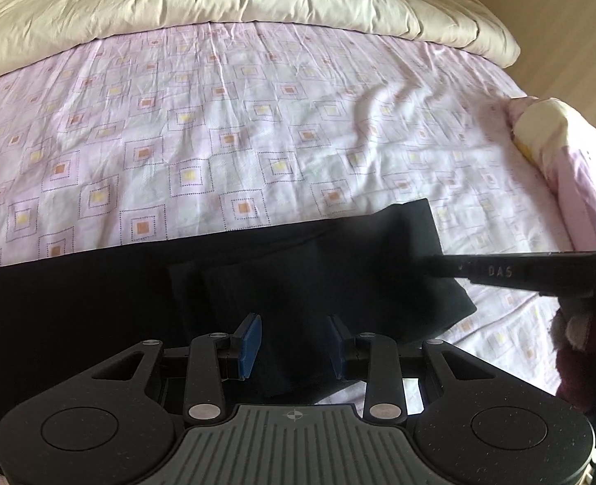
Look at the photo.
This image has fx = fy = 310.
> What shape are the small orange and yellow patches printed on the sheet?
Square
> Which is the more distant of the surface at (537, 127) and the surface at (437, 40)? Tell me briefly.
The surface at (437, 40) is the farther one.
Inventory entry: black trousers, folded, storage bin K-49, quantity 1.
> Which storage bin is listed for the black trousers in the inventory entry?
The black trousers are listed in storage bin K-49.
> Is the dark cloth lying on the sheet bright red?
No, the dark cloth is black.
> What is the direct line distance between the bed at (214, 140) and the surface at (441, 84)? Tell me briefly.
approx 0.454 m
> What's the z-distance of the bed at (214, 140) from the camera? Tell me briefly.
Somewhere near 0.291 m.
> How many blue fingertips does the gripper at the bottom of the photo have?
Two
> Are the camera and the surface at (403, 219) separated by more than 0.2 m? Return a boolean.
true
